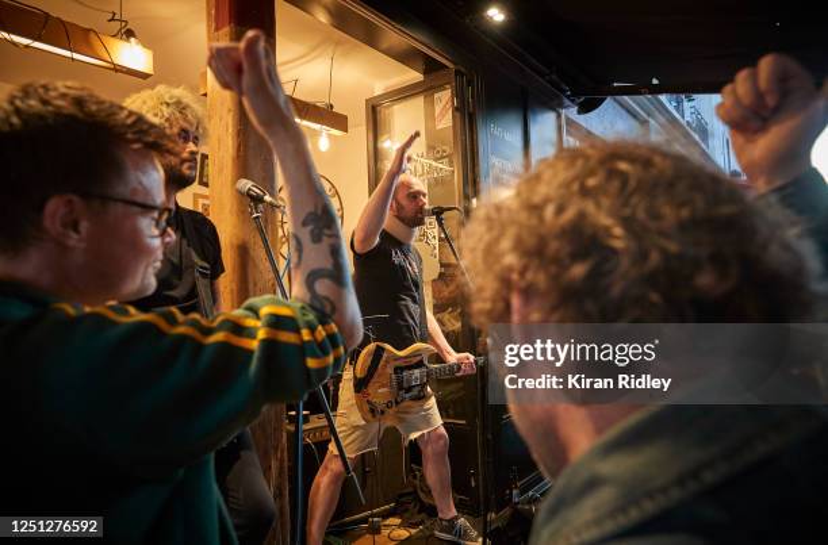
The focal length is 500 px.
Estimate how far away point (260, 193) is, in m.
1.880
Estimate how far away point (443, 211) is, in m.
2.768
